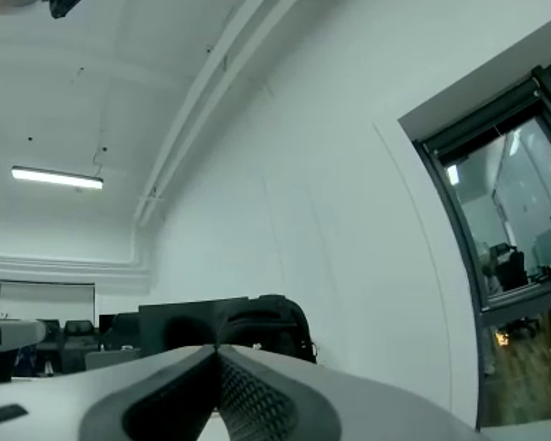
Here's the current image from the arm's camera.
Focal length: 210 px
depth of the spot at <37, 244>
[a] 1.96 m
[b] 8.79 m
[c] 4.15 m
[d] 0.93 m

a

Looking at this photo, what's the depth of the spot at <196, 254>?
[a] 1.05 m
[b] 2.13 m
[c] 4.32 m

b

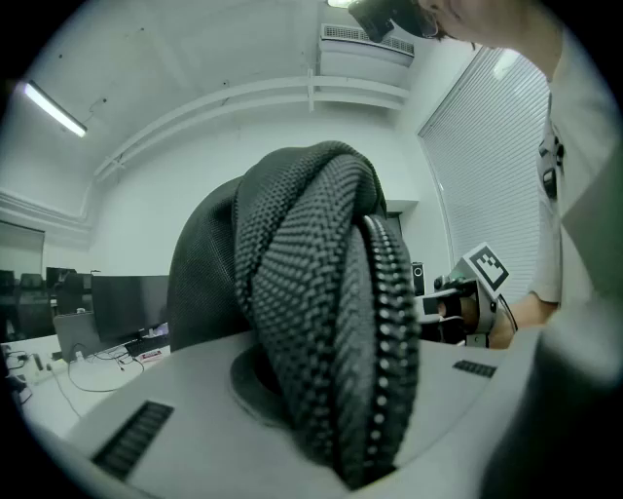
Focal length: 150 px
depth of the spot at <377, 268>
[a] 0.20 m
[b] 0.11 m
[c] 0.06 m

c

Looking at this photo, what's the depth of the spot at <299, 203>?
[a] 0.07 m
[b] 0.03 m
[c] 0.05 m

a

